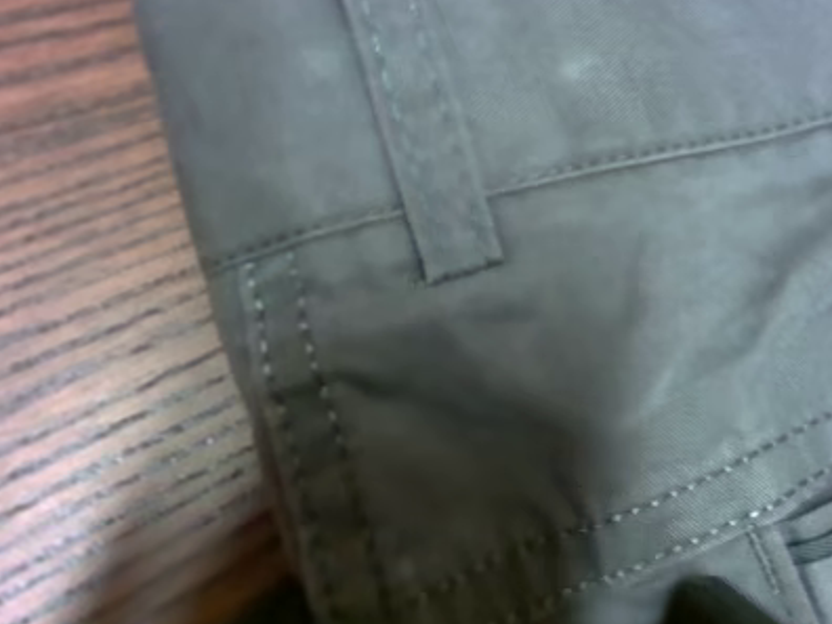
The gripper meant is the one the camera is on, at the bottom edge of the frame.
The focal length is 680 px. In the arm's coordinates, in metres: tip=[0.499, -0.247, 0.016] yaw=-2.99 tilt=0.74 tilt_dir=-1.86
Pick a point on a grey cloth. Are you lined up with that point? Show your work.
Grey cloth: pixel (688, 261)
Spot straight below the gripper: (496, 612)
Error right in the image ≈ 0.023 m
Error up in the image ≈ 0.049 m
Image right, in the arm's axes = (cos(yaw), sin(yaw)) = (cos(-2.99), sin(-2.99)) = (-0.989, -0.151)
Image up, in the arm's axes = (-sin(yaw), cos(yaw)) = (0.151, -0.989)
Move = error right × image right + error up × image up = 0.023 × (-0.989, -0.151) + 0.049 × (0.151, -0.989) = (-0.015, -0.052) m
New position = tip + move = (0.499, -0.247) + (-0.015, -0.052) = (0.484, -0.299) m
Length of the move = √((-0.015)² + (-0.052)²) = 0.054 m
Lined up (within 0.02 m)? 0.054 ≥ 0.02, so no
